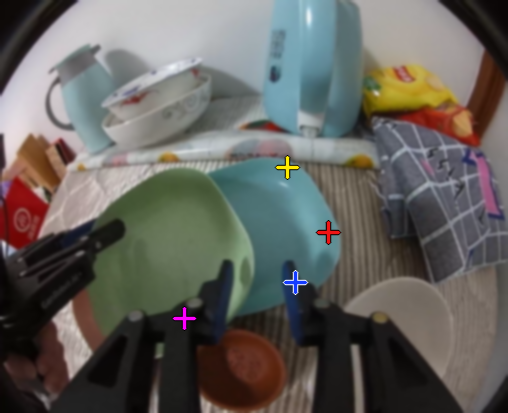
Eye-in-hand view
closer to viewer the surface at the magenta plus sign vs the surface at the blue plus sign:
the surface at the magenta plus sign
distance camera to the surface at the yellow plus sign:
19.2 centimeters
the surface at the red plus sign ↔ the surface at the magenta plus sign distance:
13.1 centimeters
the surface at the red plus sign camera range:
15.7 centimeters
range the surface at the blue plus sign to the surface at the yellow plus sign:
12.9 centimeters
